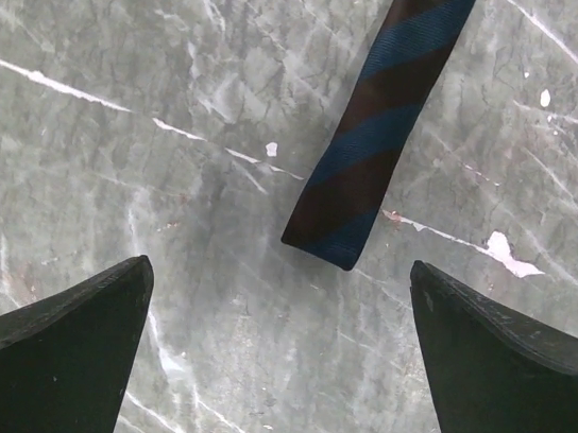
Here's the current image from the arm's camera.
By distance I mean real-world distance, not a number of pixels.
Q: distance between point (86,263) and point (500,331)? That's roughly 21.0 centimeters.
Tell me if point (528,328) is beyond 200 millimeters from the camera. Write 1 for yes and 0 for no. 0
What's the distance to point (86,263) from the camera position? I'd say 23.8 centimeters.
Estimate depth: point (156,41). Around 23.8 centimeters.
